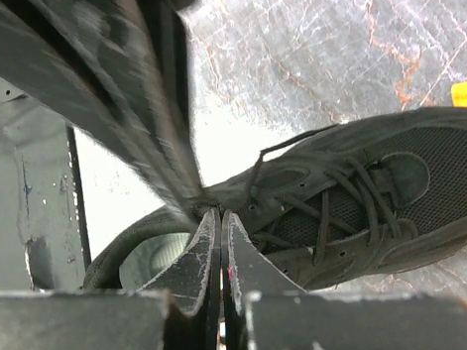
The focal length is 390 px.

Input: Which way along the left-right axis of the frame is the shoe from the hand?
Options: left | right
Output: right
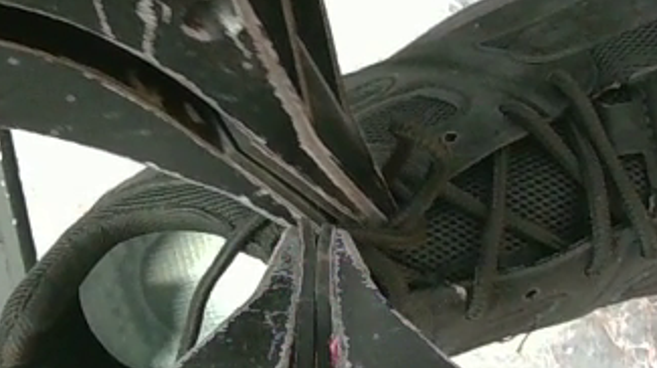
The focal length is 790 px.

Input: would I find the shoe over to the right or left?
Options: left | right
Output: right
